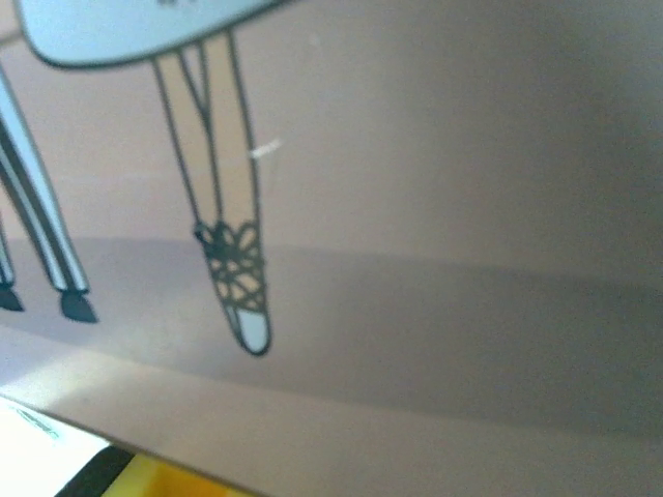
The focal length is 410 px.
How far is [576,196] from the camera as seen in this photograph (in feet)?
0.315

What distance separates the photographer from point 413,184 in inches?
4.52

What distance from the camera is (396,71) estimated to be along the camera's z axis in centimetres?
10.5

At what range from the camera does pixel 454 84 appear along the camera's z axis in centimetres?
10.0

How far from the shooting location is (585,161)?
9.2cm

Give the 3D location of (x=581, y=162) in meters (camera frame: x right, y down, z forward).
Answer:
(0.058, -0.020, 0.093)

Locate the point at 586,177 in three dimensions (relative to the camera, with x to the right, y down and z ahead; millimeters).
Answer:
(60, -16, 93)

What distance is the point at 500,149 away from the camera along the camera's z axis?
0.330 ft

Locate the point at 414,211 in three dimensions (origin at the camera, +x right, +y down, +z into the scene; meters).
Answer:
(0.025, -0.011, 0.118)

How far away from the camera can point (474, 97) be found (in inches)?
3.88

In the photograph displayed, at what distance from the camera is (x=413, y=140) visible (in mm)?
110

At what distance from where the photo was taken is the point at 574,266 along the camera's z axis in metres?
0.101
